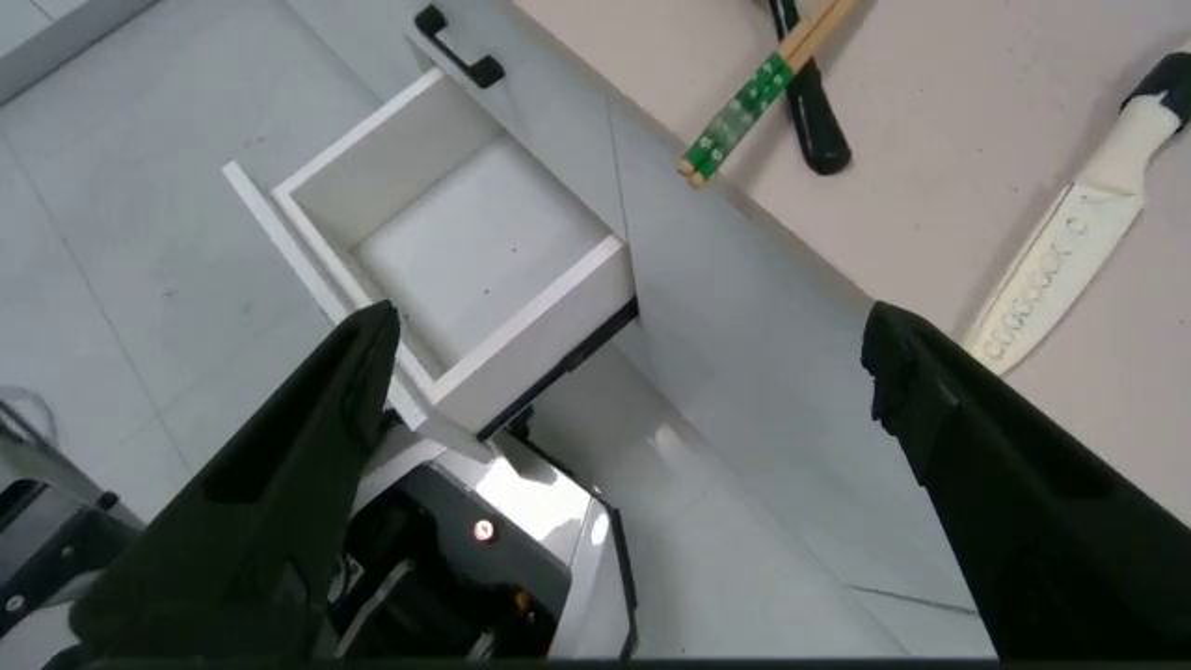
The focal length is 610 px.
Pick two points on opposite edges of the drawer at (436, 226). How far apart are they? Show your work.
Physical span: about 35.5 cm
Edge pixels: (360, 123), (550, 380)
Apparent span = sqrt((550 - 360)^2 + (380 - 123)^2) = 320 px
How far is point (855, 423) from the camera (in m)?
0.375
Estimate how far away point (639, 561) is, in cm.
95.2
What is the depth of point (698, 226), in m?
0.362
